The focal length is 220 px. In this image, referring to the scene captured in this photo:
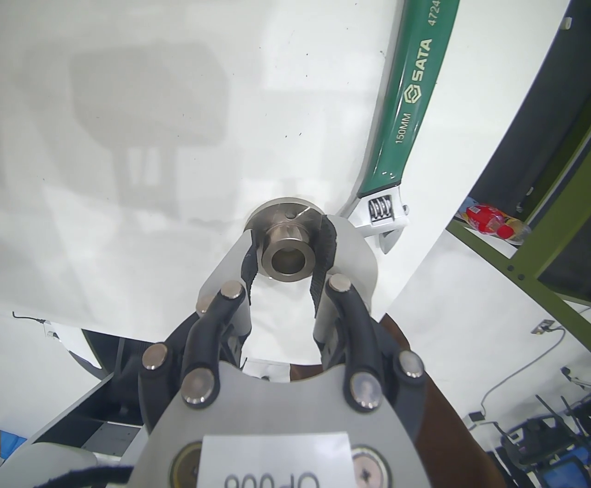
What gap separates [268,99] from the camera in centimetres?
10.0

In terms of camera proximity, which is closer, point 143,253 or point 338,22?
point 338,22

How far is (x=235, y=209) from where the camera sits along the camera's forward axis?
5.06 inches

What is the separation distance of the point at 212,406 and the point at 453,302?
1.342 m

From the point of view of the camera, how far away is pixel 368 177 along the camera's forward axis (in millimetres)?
114

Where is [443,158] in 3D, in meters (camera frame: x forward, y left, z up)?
(0.113, -0.082, 0.040)

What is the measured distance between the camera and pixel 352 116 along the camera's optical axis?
0.340ft

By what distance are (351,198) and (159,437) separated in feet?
0.398

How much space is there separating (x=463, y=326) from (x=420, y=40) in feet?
4.971

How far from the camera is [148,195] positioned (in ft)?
0.410

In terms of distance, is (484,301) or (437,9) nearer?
(437,9)

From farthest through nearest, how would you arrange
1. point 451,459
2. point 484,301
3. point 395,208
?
point 484,301 → point 451,459 → point 395,208

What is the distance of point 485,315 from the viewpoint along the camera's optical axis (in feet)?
3.674

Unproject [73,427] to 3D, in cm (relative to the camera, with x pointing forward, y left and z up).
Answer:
(44.8, 49.5, -44.4)

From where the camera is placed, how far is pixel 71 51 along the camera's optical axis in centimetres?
8.9

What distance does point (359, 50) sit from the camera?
0.297 feet

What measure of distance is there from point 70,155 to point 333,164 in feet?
0.462

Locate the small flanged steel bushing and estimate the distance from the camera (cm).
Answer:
(284, 247), 11.6 cm

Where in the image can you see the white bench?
(69,208)
